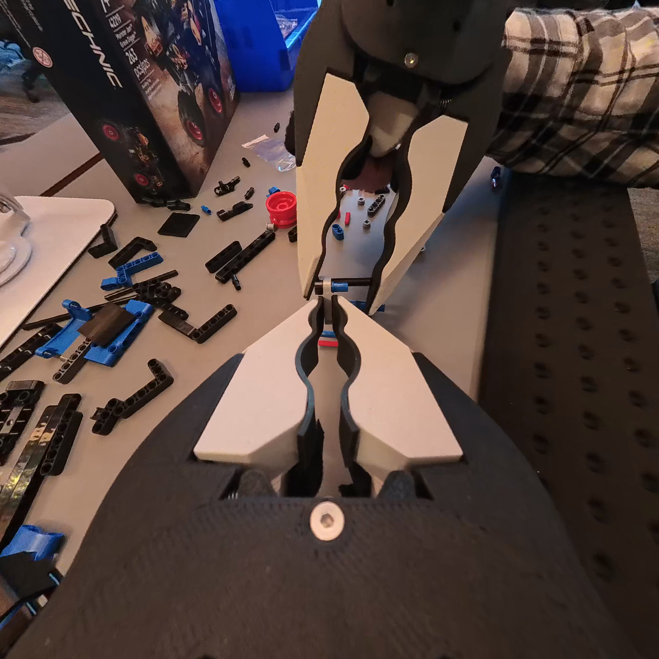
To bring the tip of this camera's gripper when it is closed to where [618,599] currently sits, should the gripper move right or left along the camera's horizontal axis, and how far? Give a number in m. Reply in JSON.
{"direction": "right", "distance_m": 0.118}

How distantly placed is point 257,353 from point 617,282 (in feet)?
0.820

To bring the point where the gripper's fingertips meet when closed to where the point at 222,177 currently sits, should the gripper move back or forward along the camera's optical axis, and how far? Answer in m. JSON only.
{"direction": "forward", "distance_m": 0.181}

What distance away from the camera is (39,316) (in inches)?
9.48

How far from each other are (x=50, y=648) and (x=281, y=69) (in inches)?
22.93

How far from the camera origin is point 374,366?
0.089 metres

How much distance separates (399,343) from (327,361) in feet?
0.345

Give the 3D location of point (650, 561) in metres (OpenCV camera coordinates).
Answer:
(0.137, 0.099, 0.118)

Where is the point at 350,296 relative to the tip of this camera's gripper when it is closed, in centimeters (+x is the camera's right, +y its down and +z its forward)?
(1.7, -1.2, 7.7)

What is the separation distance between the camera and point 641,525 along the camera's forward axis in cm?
12.4

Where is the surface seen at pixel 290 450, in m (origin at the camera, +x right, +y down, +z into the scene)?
(-0.010, 0.030, 0.069)

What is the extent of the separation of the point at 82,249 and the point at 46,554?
25.9 cm

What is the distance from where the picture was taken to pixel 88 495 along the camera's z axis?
166 millimetres

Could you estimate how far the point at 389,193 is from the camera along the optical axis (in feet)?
0.963

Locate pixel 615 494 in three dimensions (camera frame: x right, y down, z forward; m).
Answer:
(0.135, 0.078, 0.131)

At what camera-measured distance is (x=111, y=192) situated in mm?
334

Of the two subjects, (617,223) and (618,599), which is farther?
(617,223)

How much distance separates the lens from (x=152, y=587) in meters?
0.042

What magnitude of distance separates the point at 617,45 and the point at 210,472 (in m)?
0.335

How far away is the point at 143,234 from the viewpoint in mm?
288

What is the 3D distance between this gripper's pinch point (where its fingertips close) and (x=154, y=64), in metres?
0.289

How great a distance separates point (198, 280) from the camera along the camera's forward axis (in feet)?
0.819

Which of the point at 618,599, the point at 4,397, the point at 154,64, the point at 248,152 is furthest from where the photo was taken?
the point at 248,152

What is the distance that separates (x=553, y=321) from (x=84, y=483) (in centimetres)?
31.2

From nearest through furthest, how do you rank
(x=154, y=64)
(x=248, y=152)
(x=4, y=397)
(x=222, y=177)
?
1. (x=4, y=397)
2. (x=154, y=64)
3. (x=222, y=177)
4. (x=248, y=152)

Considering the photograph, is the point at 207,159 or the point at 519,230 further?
the point at 207,159
